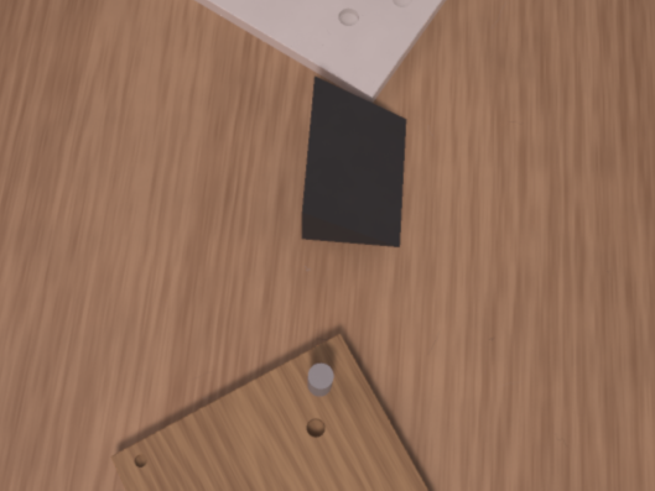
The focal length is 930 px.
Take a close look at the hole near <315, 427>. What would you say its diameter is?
0.01 m.
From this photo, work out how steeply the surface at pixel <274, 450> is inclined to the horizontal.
0°.
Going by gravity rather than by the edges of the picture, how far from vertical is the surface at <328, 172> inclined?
51°.
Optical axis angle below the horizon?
72°.
